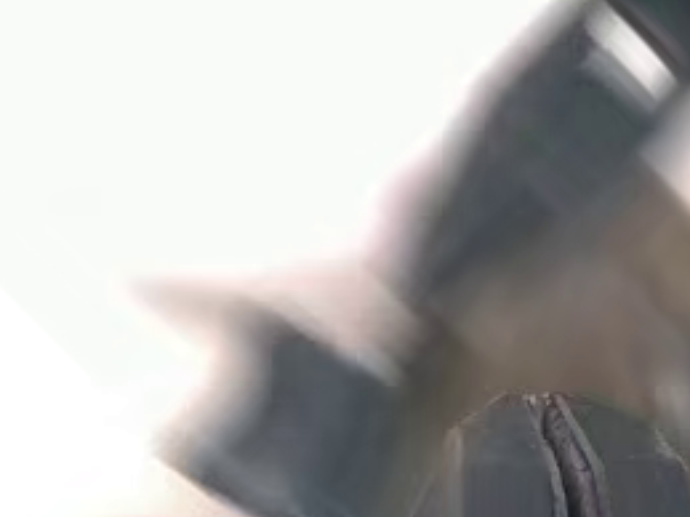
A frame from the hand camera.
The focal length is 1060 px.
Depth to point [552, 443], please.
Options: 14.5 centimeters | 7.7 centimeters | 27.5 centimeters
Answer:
7.7 centimeters
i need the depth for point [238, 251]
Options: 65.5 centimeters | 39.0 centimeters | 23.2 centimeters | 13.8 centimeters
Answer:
23.2 centimeters
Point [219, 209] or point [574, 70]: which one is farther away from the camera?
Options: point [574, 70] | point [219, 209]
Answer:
point [219, 209]
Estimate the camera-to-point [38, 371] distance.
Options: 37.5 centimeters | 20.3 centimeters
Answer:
20.3 centimeters
